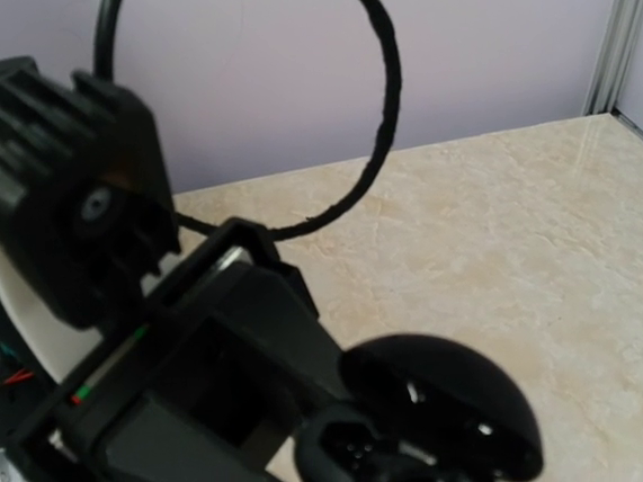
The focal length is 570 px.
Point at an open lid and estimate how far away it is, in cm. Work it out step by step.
Location: (451, 395)
Edge pixels: (355, 348), (543, 457)
Size in the image = sqrt((543 - 355)**2 + (457 - 348)**2) = 217 px
Actual size ~ 4.2 cm
Distance from the camera = focal length * actual size / size in the image = 570 * 4.2 / 217 = 11.0 cm
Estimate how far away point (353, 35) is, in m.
0.640
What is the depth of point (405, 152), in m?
0.697
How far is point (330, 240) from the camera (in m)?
0.572
